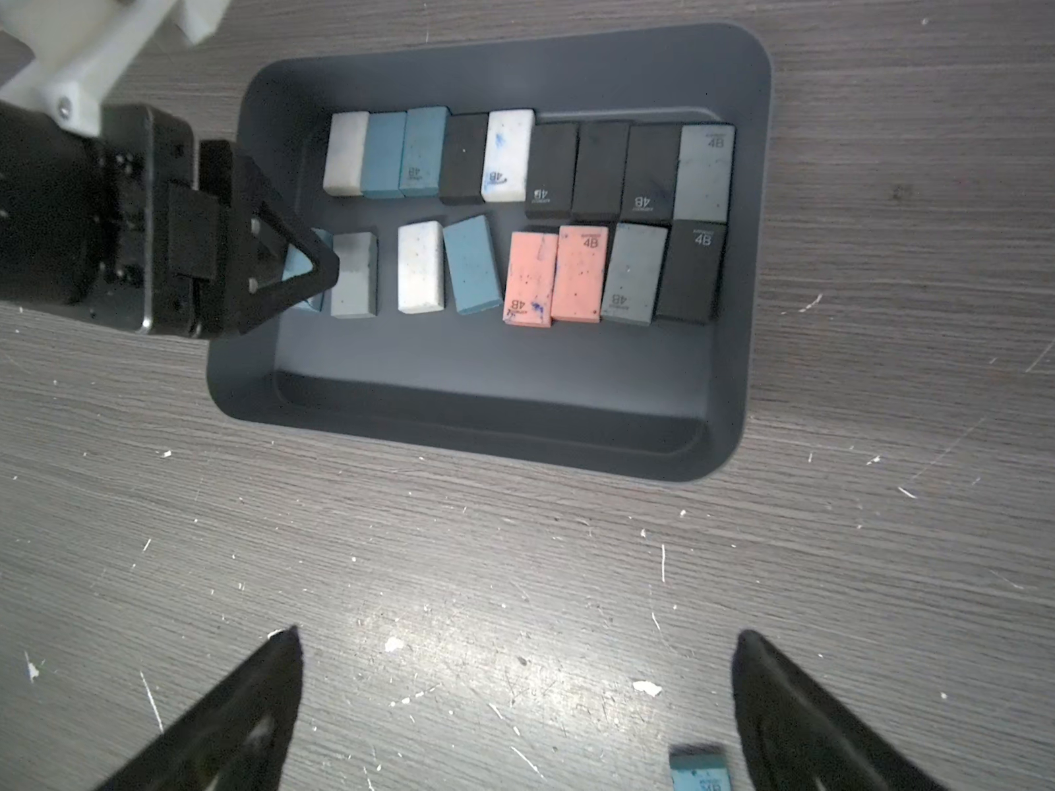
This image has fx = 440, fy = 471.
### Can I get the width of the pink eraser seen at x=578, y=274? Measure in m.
Something like 0.024m.

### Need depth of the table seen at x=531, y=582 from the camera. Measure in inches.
About 9.2in from the camera.

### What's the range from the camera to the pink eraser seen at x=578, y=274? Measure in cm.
22.6cm or so.

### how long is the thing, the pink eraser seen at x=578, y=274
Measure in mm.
46mm end to end.

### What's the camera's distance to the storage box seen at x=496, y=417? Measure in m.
Its depth is about 0.243m.

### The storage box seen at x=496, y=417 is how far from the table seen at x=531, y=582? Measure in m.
Somewhere around 0.083m.

